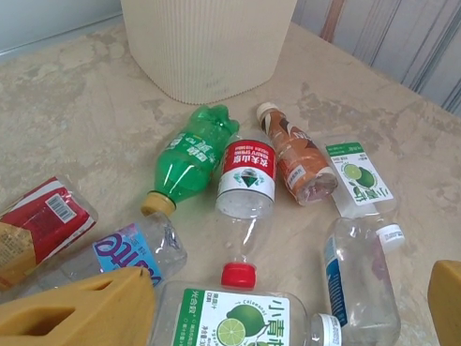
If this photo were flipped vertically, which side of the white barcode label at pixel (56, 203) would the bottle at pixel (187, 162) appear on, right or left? right
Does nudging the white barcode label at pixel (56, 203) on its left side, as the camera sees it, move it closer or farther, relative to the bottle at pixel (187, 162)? closer
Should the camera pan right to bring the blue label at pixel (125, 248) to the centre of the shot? no
